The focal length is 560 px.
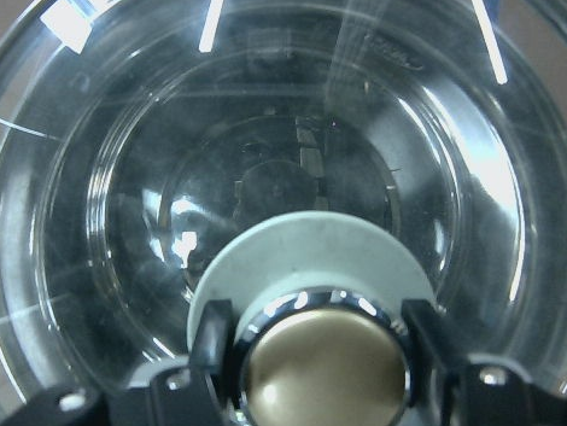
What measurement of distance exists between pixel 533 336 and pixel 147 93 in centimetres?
18.0

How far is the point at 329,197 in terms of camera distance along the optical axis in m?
0.245

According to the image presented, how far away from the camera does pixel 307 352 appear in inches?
5.36

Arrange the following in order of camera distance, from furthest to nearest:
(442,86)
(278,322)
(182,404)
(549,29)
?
(442,86), (549,29), (278,322), (182,404)

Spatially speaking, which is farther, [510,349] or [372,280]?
[510,349]

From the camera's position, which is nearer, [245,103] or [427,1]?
[427,1]

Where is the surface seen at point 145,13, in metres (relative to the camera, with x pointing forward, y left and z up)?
(0.201, 0.050, 0.073)

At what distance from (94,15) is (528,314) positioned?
199 millimetres

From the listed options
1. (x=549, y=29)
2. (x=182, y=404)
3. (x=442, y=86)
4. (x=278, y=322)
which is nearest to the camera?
(x=182, y=404)

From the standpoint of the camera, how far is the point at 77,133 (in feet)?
0.696

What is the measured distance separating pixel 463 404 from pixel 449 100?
0.479ft

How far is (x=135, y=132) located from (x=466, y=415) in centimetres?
17.0

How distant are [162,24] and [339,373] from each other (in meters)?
0.142

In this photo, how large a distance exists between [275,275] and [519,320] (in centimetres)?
12.2

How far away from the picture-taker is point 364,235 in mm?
161

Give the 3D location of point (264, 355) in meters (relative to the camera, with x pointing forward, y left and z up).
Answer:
(0.136, 0.005, -0.034)

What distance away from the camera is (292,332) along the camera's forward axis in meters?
0.135

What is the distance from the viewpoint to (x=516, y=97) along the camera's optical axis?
0.210m

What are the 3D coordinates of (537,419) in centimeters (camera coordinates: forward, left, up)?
(11.2, -5.0, -4.1)

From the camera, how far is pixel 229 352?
0.139 metres

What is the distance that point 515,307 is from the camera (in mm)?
226

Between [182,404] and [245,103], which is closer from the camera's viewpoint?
[182,404]

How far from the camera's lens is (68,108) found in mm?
205
